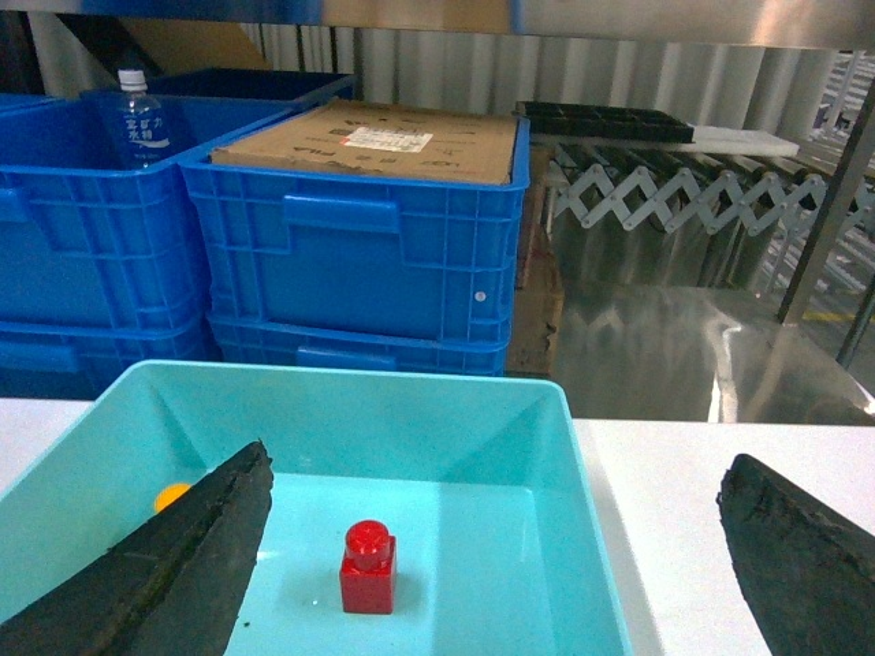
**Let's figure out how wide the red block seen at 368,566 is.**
31 mm

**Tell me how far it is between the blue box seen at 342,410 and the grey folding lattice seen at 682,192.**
1247 mm

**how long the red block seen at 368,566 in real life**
60 mm

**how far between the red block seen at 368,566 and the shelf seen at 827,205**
1250 mm

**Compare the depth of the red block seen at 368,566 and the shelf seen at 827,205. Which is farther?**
the shelf

